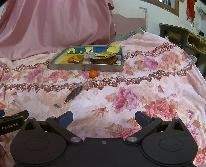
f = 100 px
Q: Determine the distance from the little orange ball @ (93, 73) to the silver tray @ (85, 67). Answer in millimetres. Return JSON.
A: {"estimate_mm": 62}
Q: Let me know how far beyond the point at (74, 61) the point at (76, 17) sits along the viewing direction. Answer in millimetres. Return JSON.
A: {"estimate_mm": 153}
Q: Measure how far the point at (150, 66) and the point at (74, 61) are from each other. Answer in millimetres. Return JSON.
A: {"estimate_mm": 341}
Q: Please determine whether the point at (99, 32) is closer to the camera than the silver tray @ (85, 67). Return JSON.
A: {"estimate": false}
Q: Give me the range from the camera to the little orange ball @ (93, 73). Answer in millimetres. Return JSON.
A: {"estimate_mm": 363}
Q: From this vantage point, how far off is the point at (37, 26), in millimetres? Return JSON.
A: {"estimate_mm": 511}
